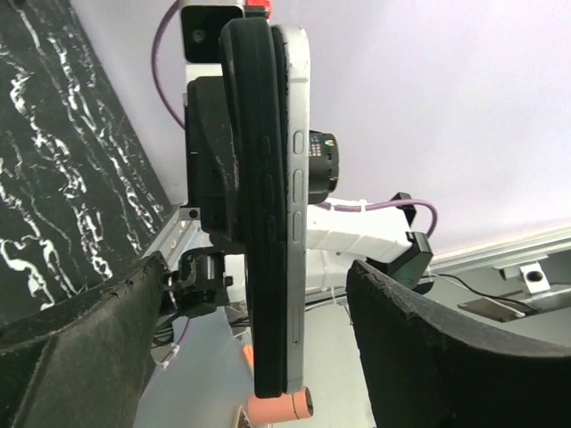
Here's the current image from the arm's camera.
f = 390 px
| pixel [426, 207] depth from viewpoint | 786 mm |
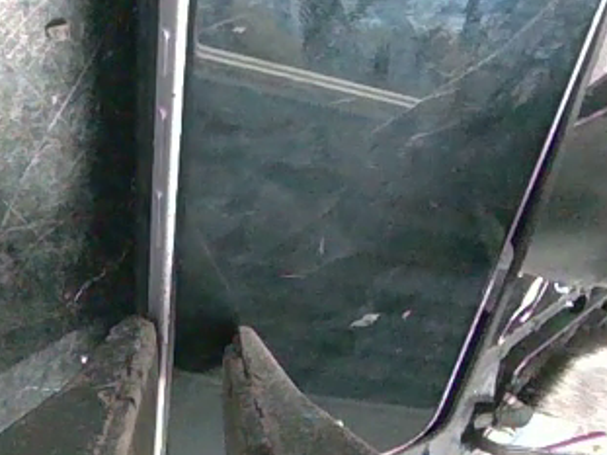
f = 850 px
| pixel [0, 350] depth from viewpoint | 135 mm |
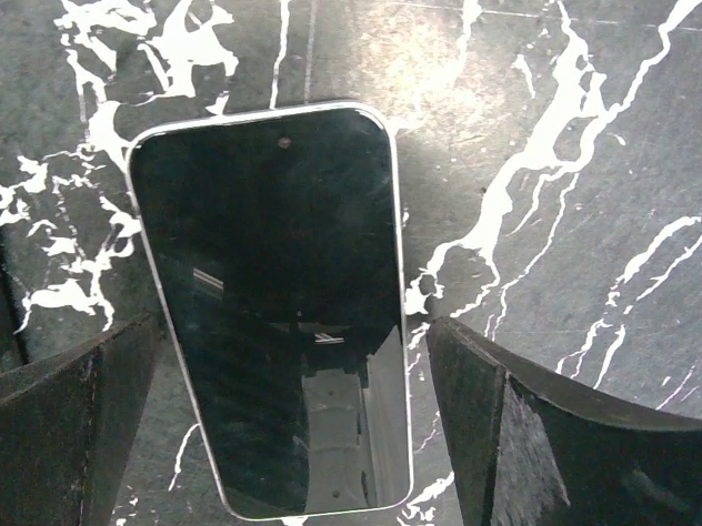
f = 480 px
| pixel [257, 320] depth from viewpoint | 145 mm |
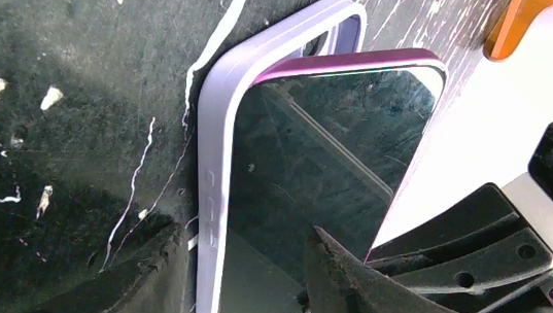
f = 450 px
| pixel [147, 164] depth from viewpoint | 115 mm |
